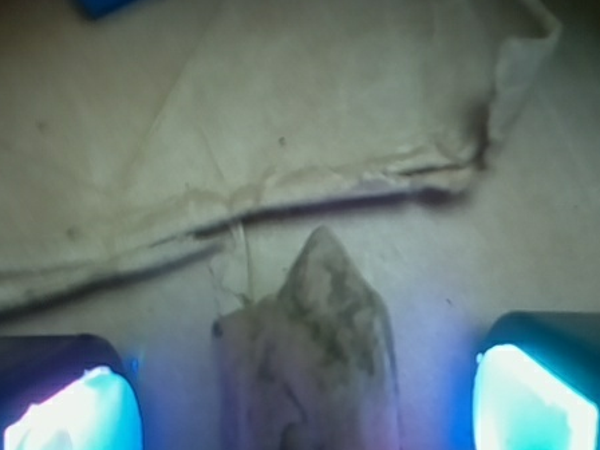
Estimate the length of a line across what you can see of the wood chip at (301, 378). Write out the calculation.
Physical size ≈ 2.4 cm
Edge pixels: (220, 385), (397, 371)
Apparent size = √((397 - 220)² + (385 - 371)²) = 178 px
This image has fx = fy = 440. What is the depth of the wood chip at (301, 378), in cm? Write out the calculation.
Distance from the camera = focal length × physical size / apparent size = 440 × 2.4 / 178 = 5.9 cm
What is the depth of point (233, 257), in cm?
6.4
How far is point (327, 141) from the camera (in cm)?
6.8
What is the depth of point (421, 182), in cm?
6.3
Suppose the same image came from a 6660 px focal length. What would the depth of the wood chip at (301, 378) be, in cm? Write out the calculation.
Distance from the camera = focal length × physical size / apparent size = 6660 × 2.4 / 178 = 89.8 cm
